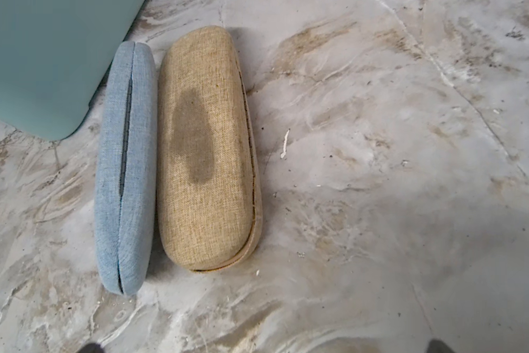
In camera-relative terms, what left/right, up/down and forward/back movement carries the tan case near (206, 182) to the position of the light blue case near (126, 162)? (in cm) Answer: left: 4.8 cm, up: 1.0 cm, forward: 0.3 cm
Considering only width, is the tan case near (206, 182) too wide to pass between fingers opened to 4 cm? Answer: yes
Is the 7.6 cm opening of the gripper wide enough for the light blue case near (126, 162)? Answer: yes
